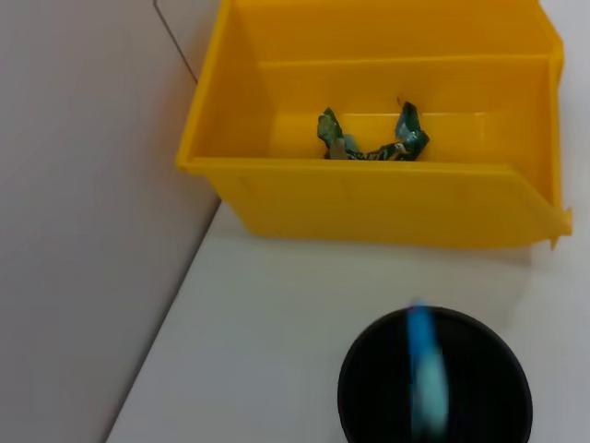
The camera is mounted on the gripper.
Find the distance between the point at (254, 350) and the point at (462, 405). Answer in centimetres. Roughly is fine. Spell it out.
Answer:
Fourteen centimetres
Who's closer to the camera, the point at (443, 304) or the point at (299, 139)?
Answer:
The point at (443, 304)
Could you work out the distance between the point at (467, 233) and the point at (443, 304)? Answer in centimetres. Roughly is fine. Spell it out.
Answer:
Five centimetres
